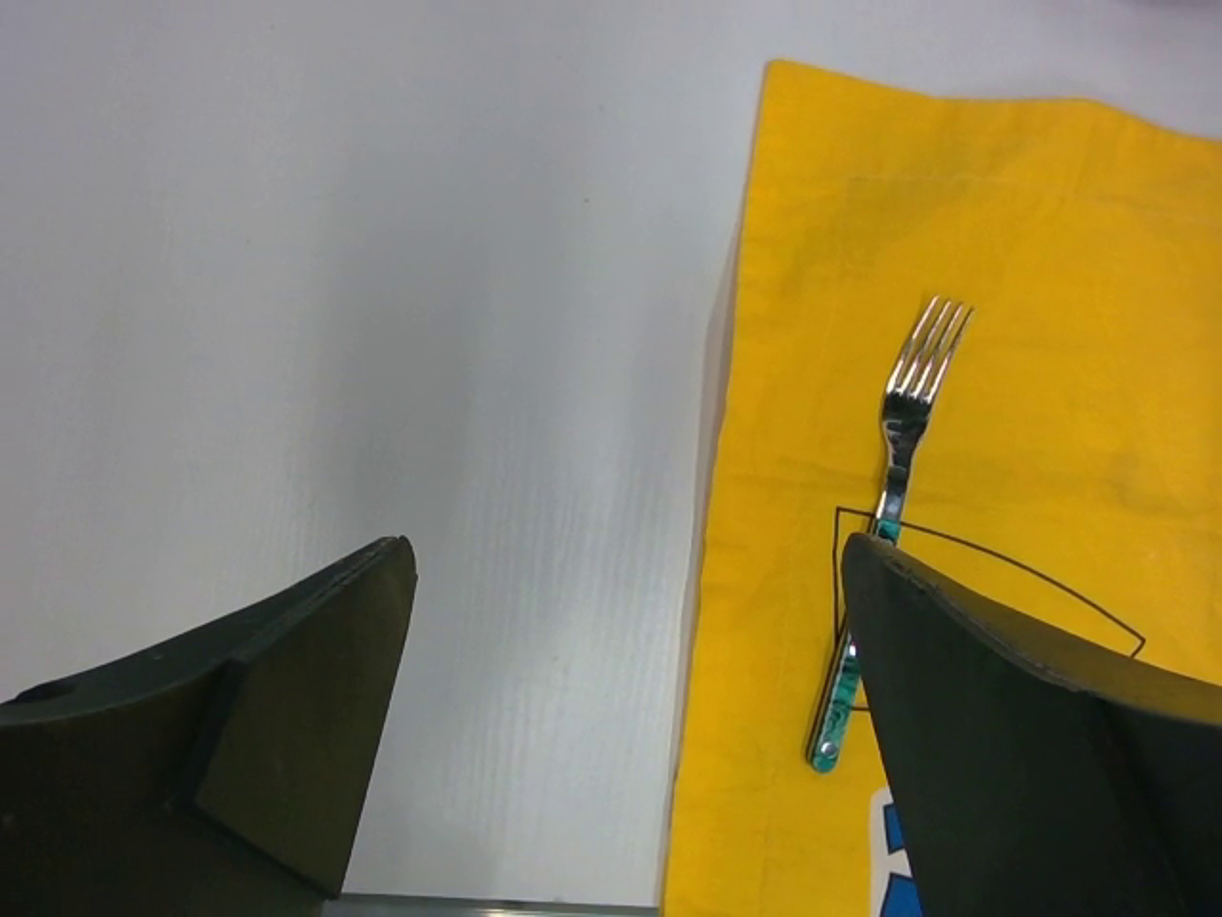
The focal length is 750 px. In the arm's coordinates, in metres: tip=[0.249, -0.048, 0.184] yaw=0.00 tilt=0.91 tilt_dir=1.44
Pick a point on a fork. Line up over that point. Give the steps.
Fork: at (919, 373)
Where the gripper would land: (564, 517)
Offset right in the picture ~ 0.158 m
Offset up in the picture ~ 0.064 m
Picture right, in the arm's axes = (cos(yaw), sin(yaw)) = (cos(0.00), sin(0.00)) = (1.000, 0.000)
Picture up, in the arm's axes = (-sin(yaw), cos(yaw)) = (0.000, 1.000)
Move = offset right * picture right + offset up * picture up = 0.158 * (1.000, 0.000) + 0.064 * (0.000, 1.000) = (0.158, 0.064) m
New position = tip + move = (0.249, -0.048) + (0.158, 0.064) = (0.407, 0.016) m
Distance to move = sqrt(0.158**2 + 0.064**2) = 0.170 m
Lined up before the move (within 0.02 m)? 0.170 >= 0.02, so no
